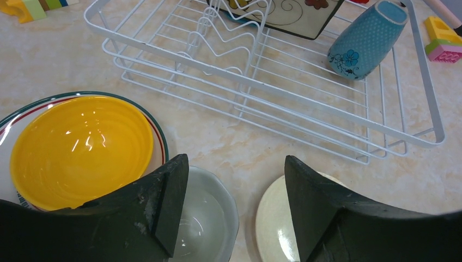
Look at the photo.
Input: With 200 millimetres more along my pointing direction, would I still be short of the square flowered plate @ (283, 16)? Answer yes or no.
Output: Yes
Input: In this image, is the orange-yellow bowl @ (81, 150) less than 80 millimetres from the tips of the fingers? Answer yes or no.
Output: No
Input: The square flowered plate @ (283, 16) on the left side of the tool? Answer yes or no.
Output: No
